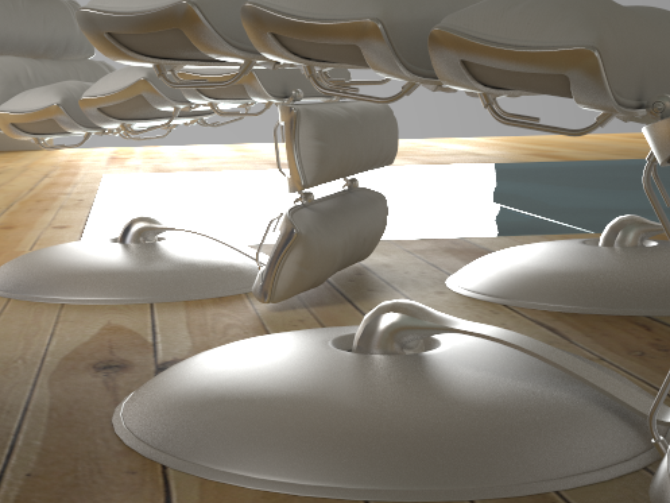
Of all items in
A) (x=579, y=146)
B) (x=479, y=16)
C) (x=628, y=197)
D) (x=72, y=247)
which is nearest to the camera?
(x=479, y=16)

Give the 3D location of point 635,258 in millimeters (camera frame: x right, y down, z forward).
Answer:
(446, 6, 1859)

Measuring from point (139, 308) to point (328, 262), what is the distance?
11.5 inches

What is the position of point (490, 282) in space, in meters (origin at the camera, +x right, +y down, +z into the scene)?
(0.23, 0.04, 1.88)

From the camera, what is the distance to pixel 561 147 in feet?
20.6

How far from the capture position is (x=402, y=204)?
3.37m

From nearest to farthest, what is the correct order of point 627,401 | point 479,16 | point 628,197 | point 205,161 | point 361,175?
point 479,16
point 627,401
point 628,197
point 361,175
point 205,161

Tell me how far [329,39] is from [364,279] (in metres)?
1.16

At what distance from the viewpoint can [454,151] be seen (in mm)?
6091

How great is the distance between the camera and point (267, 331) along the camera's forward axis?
1627 millimetres

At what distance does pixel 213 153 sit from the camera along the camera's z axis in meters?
6.45

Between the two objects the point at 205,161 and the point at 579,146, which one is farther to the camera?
the point at 579,146

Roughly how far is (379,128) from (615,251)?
0.42m

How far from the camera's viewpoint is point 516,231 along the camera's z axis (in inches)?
107

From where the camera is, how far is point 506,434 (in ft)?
3.38

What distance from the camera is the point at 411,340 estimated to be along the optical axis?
1191 mm

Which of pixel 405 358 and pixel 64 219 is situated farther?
pixel 64 219

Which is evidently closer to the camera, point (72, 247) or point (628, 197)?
point (72, 247)

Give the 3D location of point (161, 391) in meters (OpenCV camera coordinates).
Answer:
(-0.17, 0.14, 1.17)

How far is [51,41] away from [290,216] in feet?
2.31

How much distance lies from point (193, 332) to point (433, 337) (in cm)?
47

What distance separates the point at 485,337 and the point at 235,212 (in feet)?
6.89

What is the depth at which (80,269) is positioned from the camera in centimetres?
191
